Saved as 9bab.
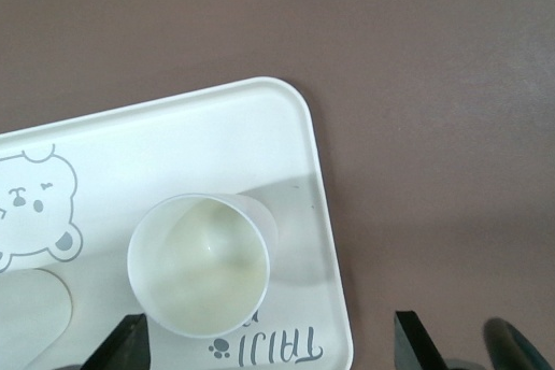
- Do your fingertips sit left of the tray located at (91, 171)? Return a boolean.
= False
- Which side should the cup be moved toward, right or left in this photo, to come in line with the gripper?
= right
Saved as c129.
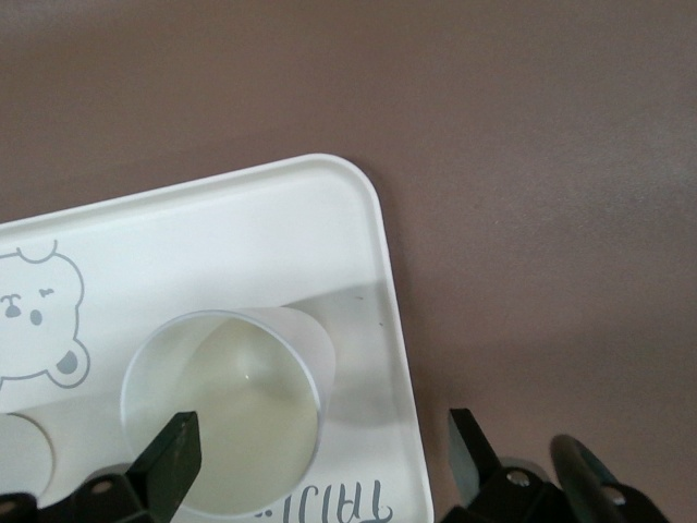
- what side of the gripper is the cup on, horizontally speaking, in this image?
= left
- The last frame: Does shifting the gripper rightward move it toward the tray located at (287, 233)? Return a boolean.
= False
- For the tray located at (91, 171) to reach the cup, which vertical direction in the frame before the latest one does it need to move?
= down
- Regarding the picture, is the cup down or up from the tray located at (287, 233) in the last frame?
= down
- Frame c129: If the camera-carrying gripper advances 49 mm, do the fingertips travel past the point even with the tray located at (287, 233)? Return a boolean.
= False
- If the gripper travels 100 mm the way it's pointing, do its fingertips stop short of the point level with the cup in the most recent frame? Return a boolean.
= False
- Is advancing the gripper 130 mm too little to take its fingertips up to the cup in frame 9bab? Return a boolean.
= False
